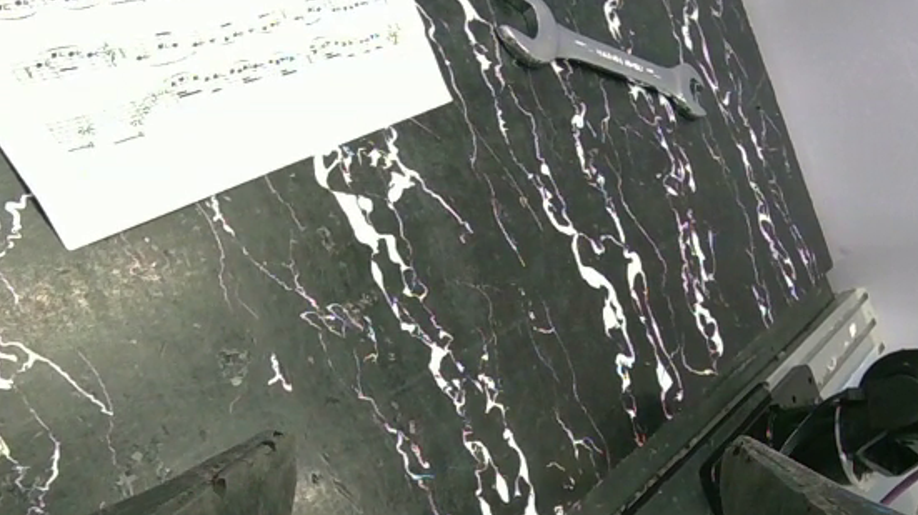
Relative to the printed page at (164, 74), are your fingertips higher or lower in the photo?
lower
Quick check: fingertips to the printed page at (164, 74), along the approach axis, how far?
~17.8 centimeters
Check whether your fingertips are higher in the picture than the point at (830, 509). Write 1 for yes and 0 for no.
1
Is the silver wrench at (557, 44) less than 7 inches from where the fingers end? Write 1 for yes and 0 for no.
0
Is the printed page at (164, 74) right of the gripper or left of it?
left
